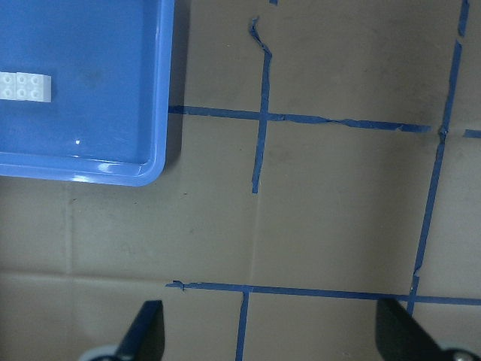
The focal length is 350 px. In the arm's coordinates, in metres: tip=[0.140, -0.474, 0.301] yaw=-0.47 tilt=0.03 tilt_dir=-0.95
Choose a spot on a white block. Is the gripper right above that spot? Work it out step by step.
White block: pixel (7, 78)
Spot straight below the gripper: (246, 195)
Error right in the picture ≈ -0.280 m
Error up in the picture ≈ 0.153 m
Picture right, in the arm's axes = (cos(yaw), sin(yaw)) = (cos(-0.47), sin(-0.47)) = (0.892, -0.453)
Picture up, in the arm's axes = (-sin(yaw), cos(yaw)) = (0.453, 0.892)
Move = error right · picture right + error up · picture up = -0.280 · (0.892, -0.453) + 0.153 · (0.453, 0.892) = (-0.180, 0.263) m
Target = tip + move = (0.140, -0.474) + (-0.180, 0.263) = (-0.040, -0.211) m
Distance to move = √((-0.180)² + 0.263²) = 0.319 m
Lined up (within 0.02 m)? 0.319 ≥ 0.02, so no
